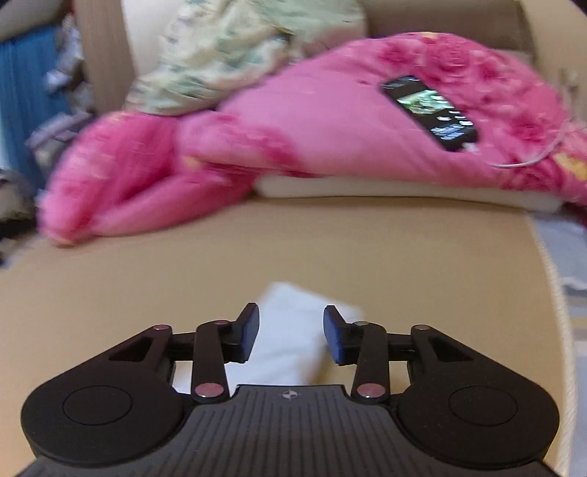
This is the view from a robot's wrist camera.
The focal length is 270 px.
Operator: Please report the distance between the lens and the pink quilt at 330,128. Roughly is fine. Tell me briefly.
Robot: In camera coordinates, the pink quilt at 330,128 has a depth of 0.39 m.
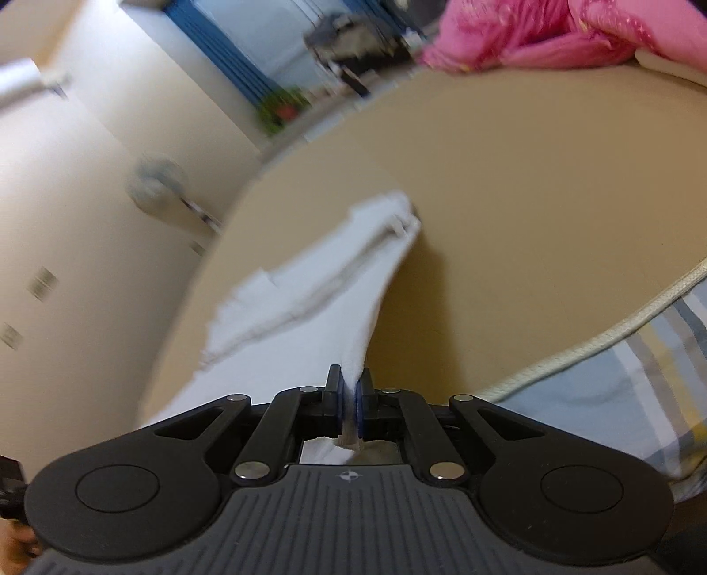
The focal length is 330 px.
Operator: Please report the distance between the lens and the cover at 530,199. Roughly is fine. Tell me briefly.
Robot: In camera coordinates, the cover at 530,199 has a depth of 0.39 m.
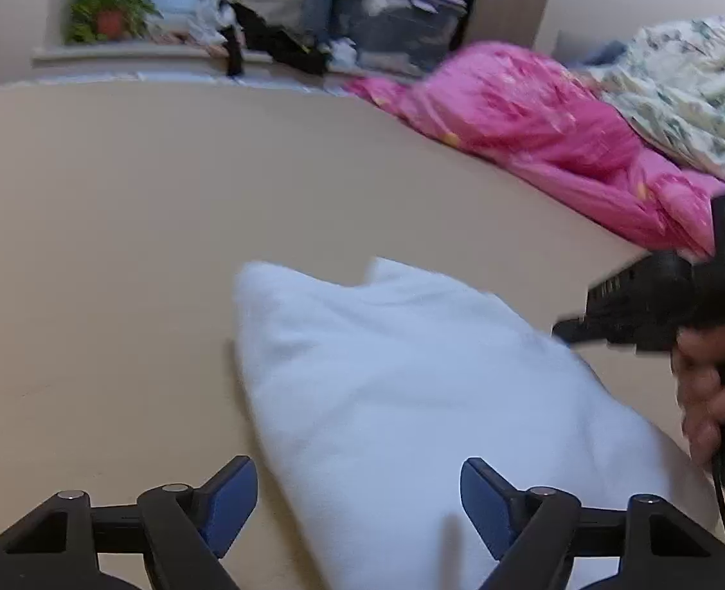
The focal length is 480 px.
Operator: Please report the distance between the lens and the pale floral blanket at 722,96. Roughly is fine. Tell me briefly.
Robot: In camera coordinates, the pale floral blanket at 722,96 has a depth of 0.94 m.
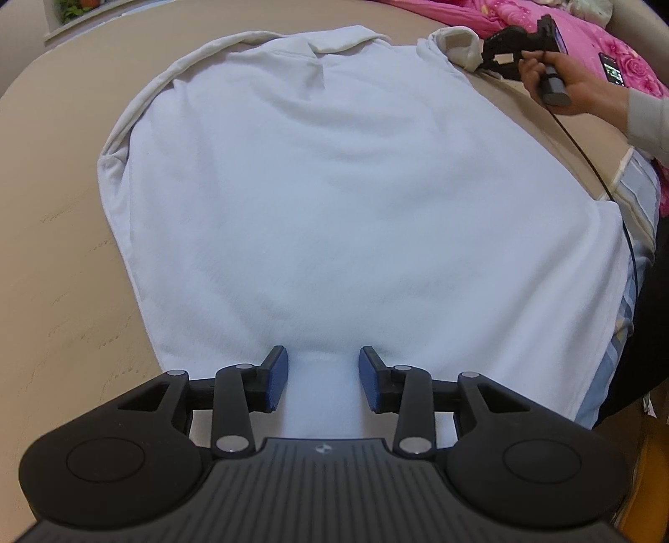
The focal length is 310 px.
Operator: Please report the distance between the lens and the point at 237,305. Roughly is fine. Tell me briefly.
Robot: In camera coordinates, the point at 237,305 has a depth of 0.15 m.
